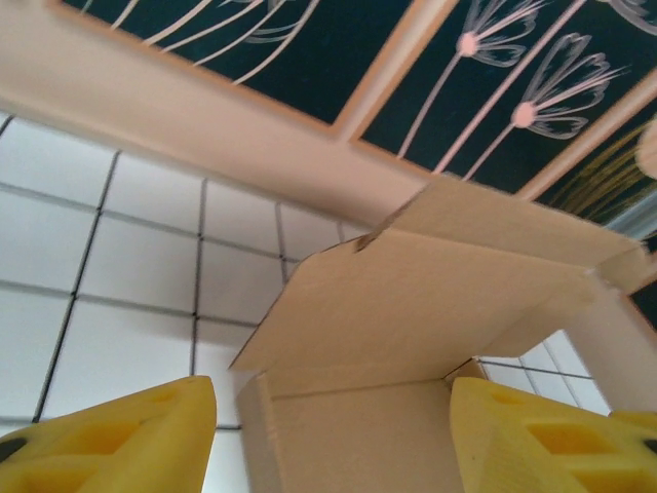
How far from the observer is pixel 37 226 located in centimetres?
34.8

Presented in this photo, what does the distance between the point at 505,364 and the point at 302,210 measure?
0.372m

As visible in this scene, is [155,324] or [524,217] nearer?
[524,217]

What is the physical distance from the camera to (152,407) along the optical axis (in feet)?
0.246

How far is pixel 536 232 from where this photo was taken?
0.279 meters

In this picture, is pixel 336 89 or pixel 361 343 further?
pixel 336 89

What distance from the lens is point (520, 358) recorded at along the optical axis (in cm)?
62.3

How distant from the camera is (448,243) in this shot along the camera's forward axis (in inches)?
10.24

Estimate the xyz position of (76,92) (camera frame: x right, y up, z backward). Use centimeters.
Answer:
(-27.3, 17.0, -43.9)

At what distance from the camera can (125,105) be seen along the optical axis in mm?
459

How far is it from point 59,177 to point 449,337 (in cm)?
41.0

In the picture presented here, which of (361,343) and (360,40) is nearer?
(361,343)

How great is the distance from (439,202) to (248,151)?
0.366 metres

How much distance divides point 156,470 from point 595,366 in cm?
89.9

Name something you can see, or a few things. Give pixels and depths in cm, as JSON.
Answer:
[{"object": "box", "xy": [411, 309], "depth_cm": 31.9}]

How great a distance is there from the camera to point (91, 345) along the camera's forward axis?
311 millimetres

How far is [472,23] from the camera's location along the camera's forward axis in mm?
453

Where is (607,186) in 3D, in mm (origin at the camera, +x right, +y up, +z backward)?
(487, 108, -698)
